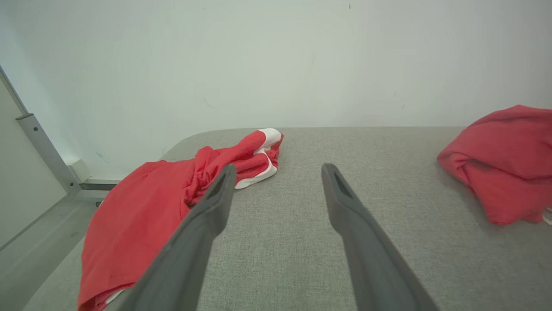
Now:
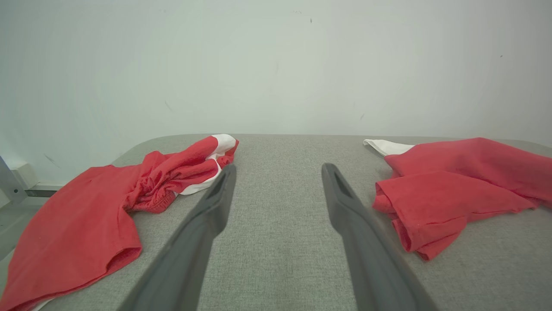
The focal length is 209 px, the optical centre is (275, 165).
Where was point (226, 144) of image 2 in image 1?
[272, 139]
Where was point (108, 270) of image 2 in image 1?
hidden
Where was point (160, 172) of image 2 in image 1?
[217, 166]
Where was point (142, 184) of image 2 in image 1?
[198, 178]
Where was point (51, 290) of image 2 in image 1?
[126, 279]
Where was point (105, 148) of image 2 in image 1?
[149, 144]
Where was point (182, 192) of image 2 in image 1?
[235, 187]
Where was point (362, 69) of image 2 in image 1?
[407, 54]
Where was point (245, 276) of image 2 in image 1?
[307, 271]
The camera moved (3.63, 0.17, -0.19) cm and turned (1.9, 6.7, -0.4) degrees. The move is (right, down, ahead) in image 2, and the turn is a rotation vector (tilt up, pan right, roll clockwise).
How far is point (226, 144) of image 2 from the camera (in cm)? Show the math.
Match in image 1: (272, 139)
Lens distortion: small
Corrected for the turn = (272, 139) rotated by (-1.9, -6.7, 0.4) degrees = (248, 146)
Shift in x = 248 − 226 = 22 px
Pixels from centre = 248 − 275 = -27 px
Depth = (focal length × move right − pixels from centre × move ahead) / shift = (209 × 3.63 − (-27) × (-0.19)) / 22 = (758.67 − 5.13) / 22 = 753.54 / 22 = 34.3 cm
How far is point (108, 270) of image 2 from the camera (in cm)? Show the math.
Match in image 1: hidden, so can't triangulate
Estimated depth ≈ 19.6 cm
